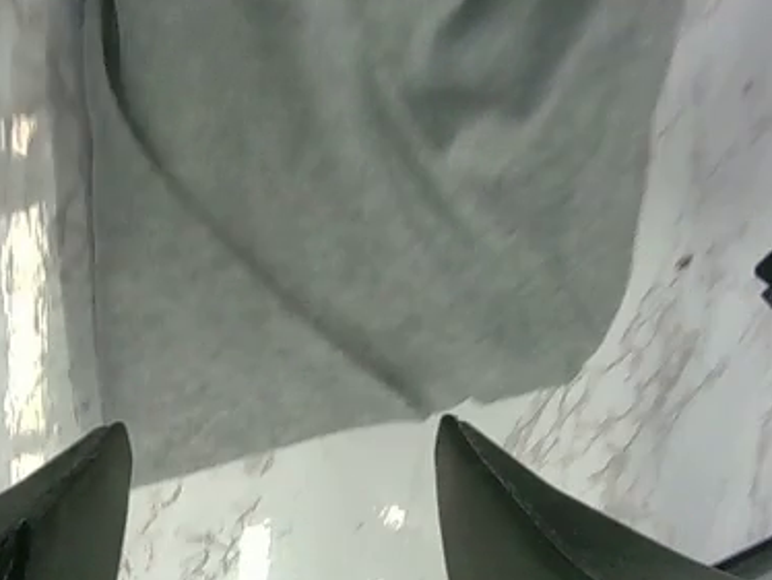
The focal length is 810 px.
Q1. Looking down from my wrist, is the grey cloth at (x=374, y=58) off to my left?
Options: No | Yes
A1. No

